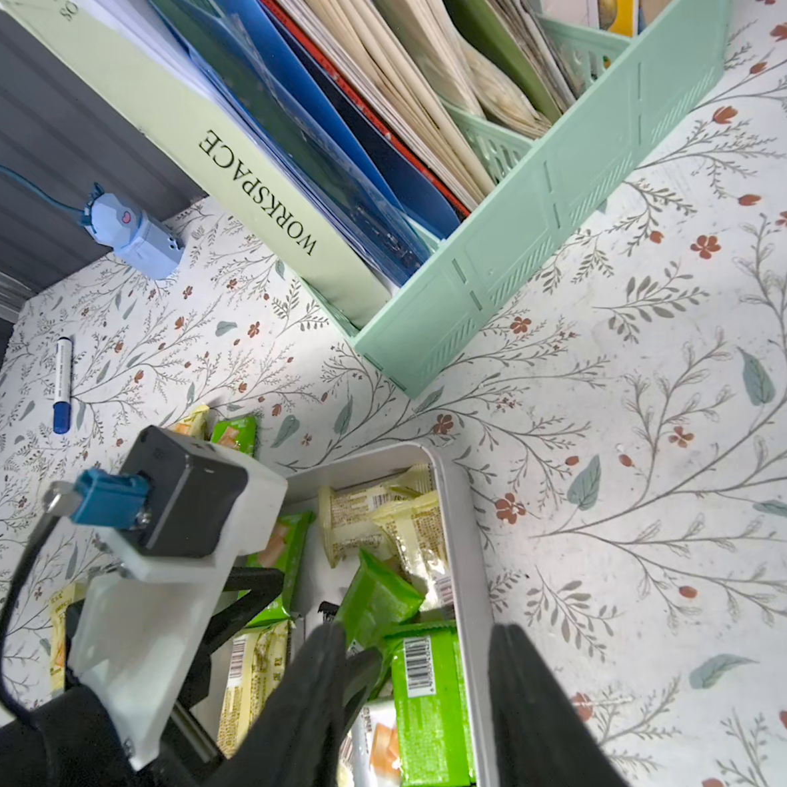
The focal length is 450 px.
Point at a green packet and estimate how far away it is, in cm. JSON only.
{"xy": [429, 687], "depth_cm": 23.1}
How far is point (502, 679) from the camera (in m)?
0.08
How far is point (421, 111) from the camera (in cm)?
27.7
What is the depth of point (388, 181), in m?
0.30
